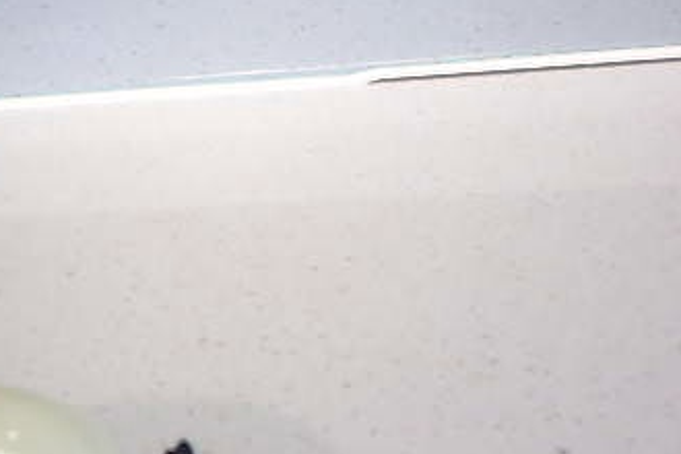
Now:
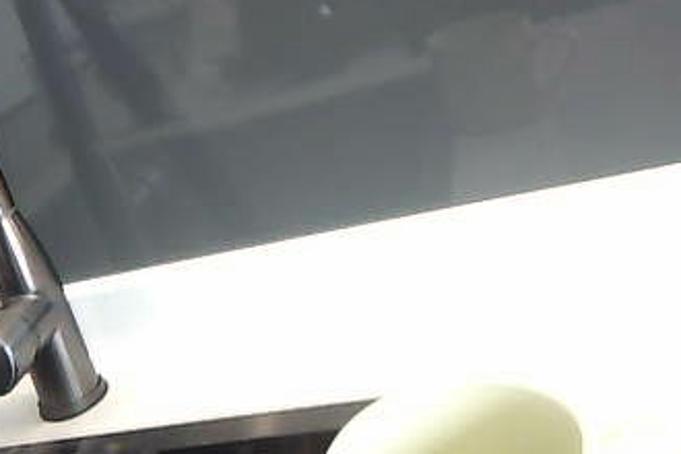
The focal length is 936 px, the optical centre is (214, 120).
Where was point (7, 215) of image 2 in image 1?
out of view
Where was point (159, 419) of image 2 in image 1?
out of view
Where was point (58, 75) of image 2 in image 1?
out of view
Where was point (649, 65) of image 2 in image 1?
out of view
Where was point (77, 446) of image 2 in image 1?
out of view
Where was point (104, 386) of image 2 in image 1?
out of view
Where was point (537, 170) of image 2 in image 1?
out of view
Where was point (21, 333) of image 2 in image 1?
out of view
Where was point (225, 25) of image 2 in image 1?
out of view
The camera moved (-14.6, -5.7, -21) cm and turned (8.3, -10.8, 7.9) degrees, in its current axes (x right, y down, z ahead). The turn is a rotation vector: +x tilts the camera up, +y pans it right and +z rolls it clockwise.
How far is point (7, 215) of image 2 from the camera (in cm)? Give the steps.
Same point in image 1: out of view, so can't triangulate
Estimated depth ≈ 60.5 cm
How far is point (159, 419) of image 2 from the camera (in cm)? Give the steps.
Same point in image 1: out of view, so can't triangulate
Estimated depth ≈ 57.8 cm
